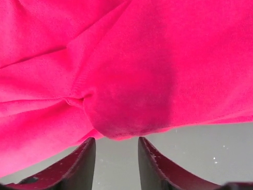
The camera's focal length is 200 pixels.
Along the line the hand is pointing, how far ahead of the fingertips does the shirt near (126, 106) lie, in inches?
0.2
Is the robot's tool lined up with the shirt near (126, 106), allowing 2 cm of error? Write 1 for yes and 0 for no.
0
